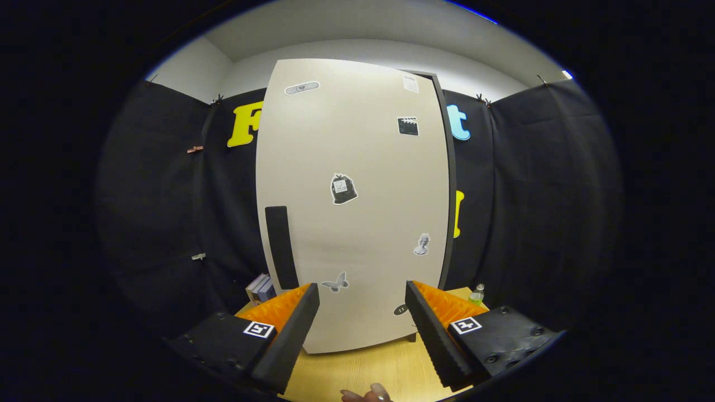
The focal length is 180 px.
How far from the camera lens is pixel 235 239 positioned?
2.562 feet

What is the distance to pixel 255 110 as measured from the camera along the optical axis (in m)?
0.725

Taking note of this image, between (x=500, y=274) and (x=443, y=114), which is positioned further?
(x=500, y=274)

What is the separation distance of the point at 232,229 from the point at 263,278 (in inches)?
16.36

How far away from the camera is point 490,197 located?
35.96 inches

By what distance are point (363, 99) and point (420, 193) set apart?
0.215 m

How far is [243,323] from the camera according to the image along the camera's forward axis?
6.2 centimetres

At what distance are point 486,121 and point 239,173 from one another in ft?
4.908

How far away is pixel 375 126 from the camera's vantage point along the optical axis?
0.890ft

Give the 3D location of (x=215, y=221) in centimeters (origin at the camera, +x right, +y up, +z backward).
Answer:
(-79.2, -8.5, -75.5)

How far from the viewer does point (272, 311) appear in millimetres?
90

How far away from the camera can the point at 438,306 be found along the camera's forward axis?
0.314ft

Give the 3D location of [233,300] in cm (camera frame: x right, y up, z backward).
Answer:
(-76.6, -63.4, -75.3)

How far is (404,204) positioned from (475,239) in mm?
915

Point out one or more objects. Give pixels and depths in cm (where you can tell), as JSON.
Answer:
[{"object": "dark vertical handle strip", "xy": [281, 245]}, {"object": "small bottle", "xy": [476, 294], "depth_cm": 51.9}, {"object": "desk", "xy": [357, 371]}, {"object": "shoe cabinet", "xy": [357, 206]}]

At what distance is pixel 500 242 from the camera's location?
33.65 inches

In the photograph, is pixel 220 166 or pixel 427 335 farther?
pixel 220 166

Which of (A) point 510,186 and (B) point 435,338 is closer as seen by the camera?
(B) point 435,338
